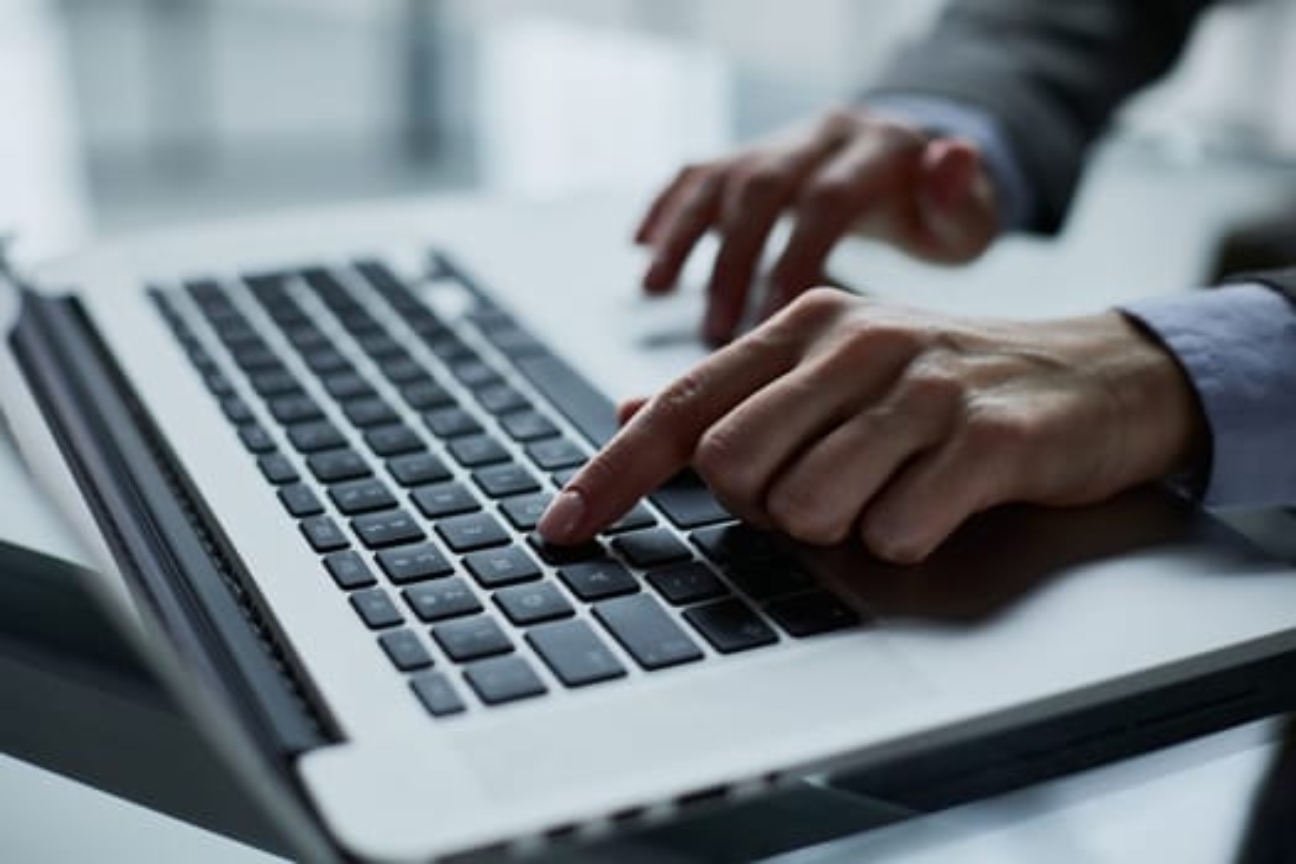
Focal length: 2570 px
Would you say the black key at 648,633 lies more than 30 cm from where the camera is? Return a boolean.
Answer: True
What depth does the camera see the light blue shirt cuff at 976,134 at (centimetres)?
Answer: Approximately 96.4 cm.
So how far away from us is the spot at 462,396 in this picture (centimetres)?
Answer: Approximately 75.3 cm.
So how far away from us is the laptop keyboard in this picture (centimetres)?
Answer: Approximately 67.9 cm.
